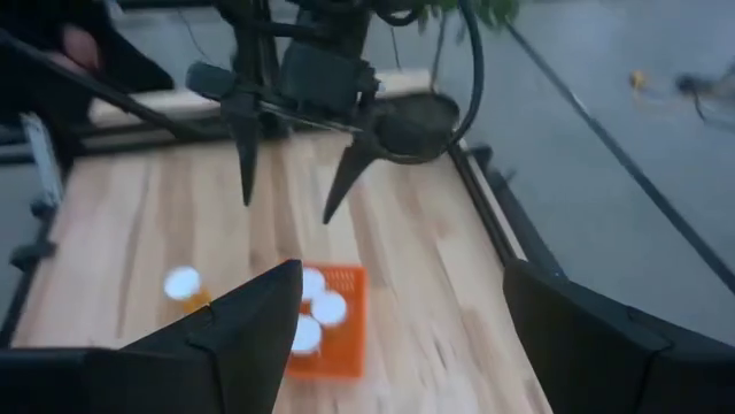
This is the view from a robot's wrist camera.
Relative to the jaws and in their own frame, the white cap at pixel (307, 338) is nine centimetres to the left, twenty-five centimetres down and twenty-eight centimetres forward.
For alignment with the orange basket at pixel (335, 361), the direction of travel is left.
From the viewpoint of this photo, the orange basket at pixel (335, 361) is fifty-one centimetres away.
